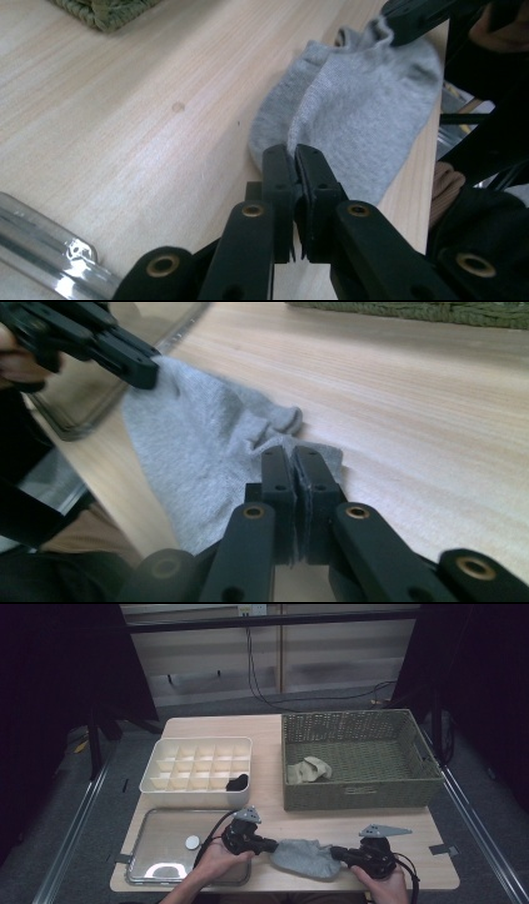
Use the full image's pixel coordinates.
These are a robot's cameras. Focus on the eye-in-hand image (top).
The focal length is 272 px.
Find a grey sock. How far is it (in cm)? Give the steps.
Position in the image: (356, 118)
Opposite edges: (284, 72), (412, 144)
Apparent size = √((412 − 284)² + (144 − 72)²) = 147 px
Real size ≈ 8.6 cm
Distance from the camera = focal length × real size / apparent size = 272 × 8.6 / 147 = 15.9 cm
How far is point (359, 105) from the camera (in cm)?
16.0
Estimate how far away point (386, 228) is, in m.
0.063
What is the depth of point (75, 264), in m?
0.091
